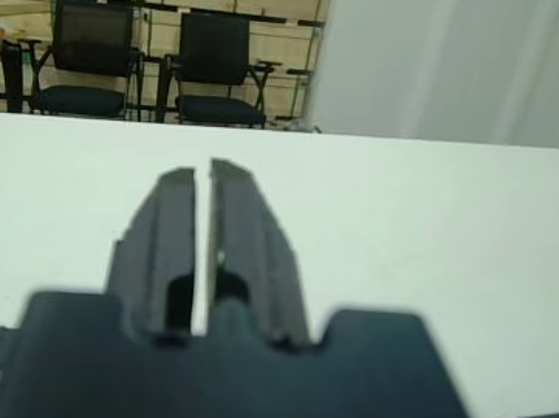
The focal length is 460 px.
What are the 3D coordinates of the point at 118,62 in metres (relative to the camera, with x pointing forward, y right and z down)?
(2.595, -0.944, -0.870)

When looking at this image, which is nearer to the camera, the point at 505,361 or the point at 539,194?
the point at 505,361

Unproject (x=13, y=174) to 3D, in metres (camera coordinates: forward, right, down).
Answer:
(0.378, -0.238, -0.032)

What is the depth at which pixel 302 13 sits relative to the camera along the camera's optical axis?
3021mm

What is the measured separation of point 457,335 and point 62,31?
2.762 metres

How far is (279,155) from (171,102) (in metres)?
2.417

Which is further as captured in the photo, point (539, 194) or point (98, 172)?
point (539, 194)

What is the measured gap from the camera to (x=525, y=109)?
11.046ft

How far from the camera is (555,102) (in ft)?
10.360

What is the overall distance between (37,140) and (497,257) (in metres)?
0.461

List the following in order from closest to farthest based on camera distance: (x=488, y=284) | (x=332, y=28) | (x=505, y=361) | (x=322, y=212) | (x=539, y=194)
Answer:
1. (x=505, y=361)
2. (x=488, y=284)
3. (x=322, y=212)
4. (x=539, y=194)
5. (x=332, y=28)

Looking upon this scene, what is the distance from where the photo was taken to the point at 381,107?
3285mm

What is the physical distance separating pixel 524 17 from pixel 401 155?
10.278 ft

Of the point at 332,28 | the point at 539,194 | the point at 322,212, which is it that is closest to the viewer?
the point at 322,212

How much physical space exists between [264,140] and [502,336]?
0.410 metres

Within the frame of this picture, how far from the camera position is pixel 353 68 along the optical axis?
3154mm

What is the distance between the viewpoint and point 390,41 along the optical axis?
10.280 feet

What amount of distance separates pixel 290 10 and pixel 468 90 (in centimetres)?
131.9

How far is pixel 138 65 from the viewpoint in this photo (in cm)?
264.6

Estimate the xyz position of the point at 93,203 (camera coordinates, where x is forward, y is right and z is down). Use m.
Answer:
(0.351, -0.149, -0.005)

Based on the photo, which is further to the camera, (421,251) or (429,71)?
(429,71)

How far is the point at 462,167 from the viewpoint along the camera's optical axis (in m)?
0.634

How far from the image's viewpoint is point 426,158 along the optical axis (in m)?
0.655
